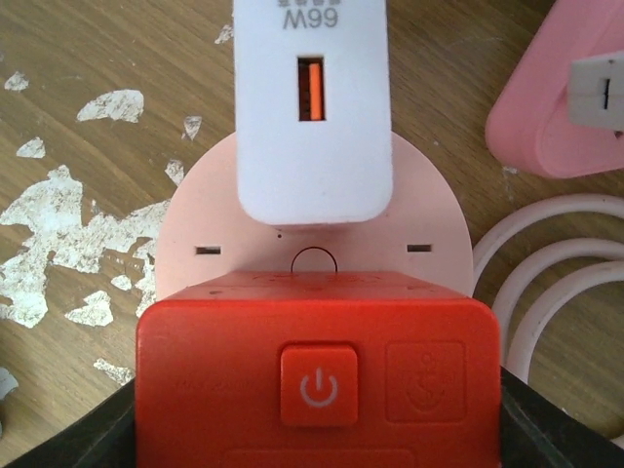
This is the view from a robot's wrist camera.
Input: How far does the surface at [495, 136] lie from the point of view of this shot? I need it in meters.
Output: 0.135 meters.
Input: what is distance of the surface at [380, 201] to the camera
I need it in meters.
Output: 0.067 meters.
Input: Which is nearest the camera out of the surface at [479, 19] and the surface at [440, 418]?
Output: The surface at [440, 418].
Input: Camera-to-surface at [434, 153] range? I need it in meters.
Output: 0.150 meters.
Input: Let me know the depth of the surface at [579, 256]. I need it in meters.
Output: 0.149 meters.
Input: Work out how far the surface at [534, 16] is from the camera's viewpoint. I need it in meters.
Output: 0.152 meters.
